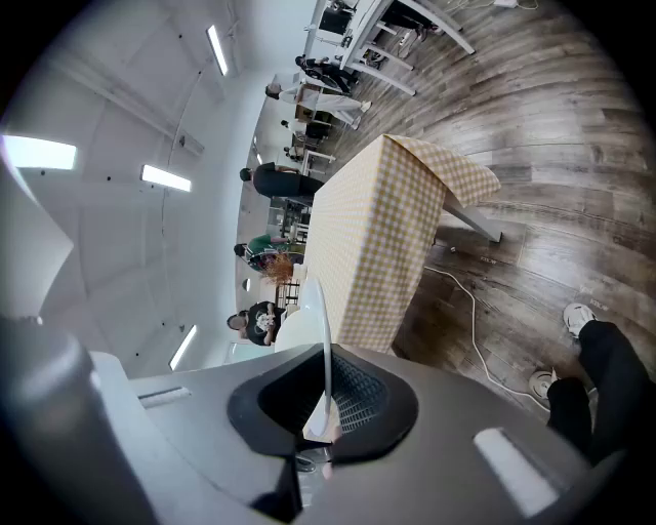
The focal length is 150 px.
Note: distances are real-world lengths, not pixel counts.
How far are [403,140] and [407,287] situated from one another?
324 mm

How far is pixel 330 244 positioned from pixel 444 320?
0.797m

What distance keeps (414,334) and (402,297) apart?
79.9 cm

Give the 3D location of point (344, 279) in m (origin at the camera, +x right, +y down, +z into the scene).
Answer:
(0.038, 0.033, 0.353)

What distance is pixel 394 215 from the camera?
0.294 metres

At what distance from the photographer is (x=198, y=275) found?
3217mm

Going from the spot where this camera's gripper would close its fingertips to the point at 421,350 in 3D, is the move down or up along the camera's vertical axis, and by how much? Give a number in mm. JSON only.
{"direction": "down", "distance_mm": 497}

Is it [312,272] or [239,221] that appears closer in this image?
[312,272]

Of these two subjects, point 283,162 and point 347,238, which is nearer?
point 347,238

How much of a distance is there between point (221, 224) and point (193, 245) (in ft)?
3.032

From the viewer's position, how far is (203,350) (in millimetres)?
2946

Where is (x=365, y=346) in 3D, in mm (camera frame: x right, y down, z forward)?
(95, 210, 367)

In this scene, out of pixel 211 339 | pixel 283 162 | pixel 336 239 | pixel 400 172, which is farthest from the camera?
pixel 283 162

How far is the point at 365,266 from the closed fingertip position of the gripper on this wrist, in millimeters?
225

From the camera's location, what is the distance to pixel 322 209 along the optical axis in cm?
68.7

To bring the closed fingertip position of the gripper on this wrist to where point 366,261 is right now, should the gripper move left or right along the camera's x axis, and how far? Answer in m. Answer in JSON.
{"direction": "right", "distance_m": 0.084}

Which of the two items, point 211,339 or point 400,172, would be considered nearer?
point 400,172

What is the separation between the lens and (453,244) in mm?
737

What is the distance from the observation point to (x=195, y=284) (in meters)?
3.224

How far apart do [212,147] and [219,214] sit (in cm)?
168.2

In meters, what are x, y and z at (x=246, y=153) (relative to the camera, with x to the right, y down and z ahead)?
(-1.892, -2.577, 2.858)

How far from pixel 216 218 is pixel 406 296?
407.9 centimetres

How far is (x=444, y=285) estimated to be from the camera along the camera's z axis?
0.776 m

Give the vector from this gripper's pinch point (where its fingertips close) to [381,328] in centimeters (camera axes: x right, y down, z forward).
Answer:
(14.2, 10.9, 25.8)

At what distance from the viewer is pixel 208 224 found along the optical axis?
9.981 ft

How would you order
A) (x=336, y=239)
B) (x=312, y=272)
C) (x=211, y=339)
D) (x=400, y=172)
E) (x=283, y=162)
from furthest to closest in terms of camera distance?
(x=283, y=162), (x=211, y=339), (x=312, y=272), (x=336, y=239), (x=400, y=172)

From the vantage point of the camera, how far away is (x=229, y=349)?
3330 millimetres
